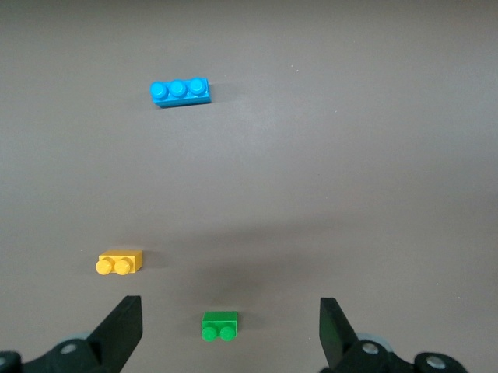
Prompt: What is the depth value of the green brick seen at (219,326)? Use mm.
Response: 529 mm

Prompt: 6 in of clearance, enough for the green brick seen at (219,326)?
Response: Yes

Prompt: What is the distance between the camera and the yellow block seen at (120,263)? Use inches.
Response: 20.0 in

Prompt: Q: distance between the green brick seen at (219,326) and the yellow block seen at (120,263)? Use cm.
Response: 20.5 cm

